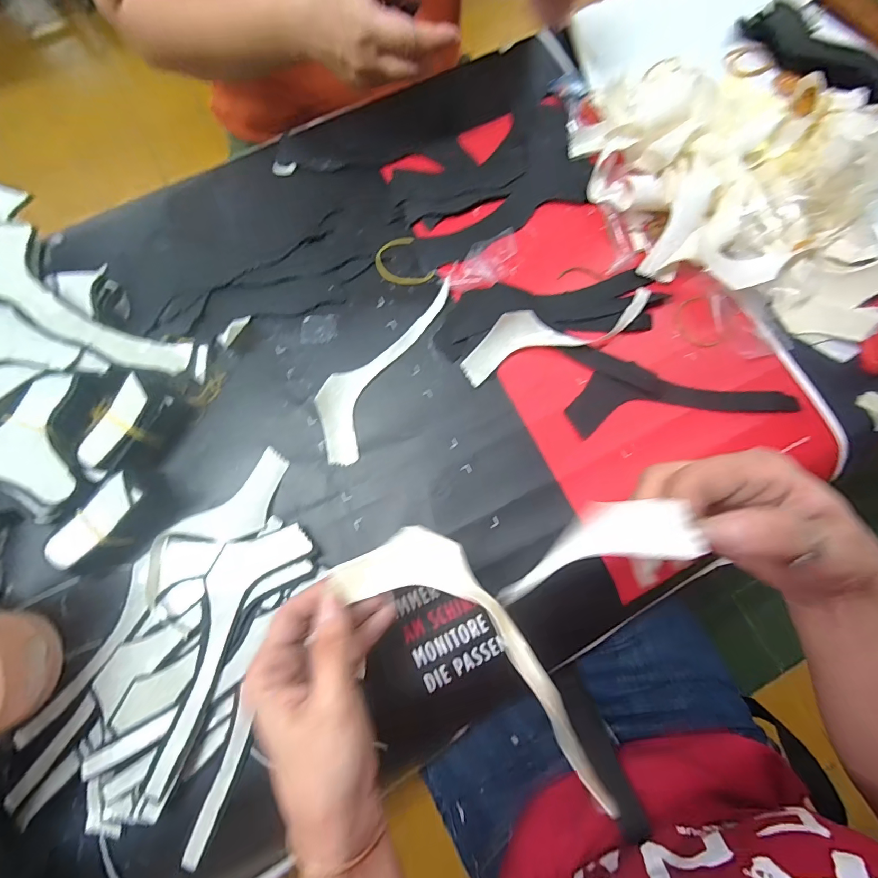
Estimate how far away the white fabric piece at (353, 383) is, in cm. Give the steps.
Edges: (443, 284), (340, 466)
Actual size ~ 17.5 cm
Apparent size = sqrt((443 - 340)**2 + (466 - 284)**2) = 209 px
Focal length ~ 420 px
Depth = focal length * actual size / apparent size = 420 * 17.5 / 209 = 35.2 cm
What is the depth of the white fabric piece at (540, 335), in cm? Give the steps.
Edges: (459, 364), (650, 298)
Actual size ~ 16.9 cm
Apparent size = sqrt((650 - 459)**2 + (364 - 298)**2) = 202 px
Depth = focal length * actual size / apparent size = 420 * 16.9 / 202 = 35.1 cm
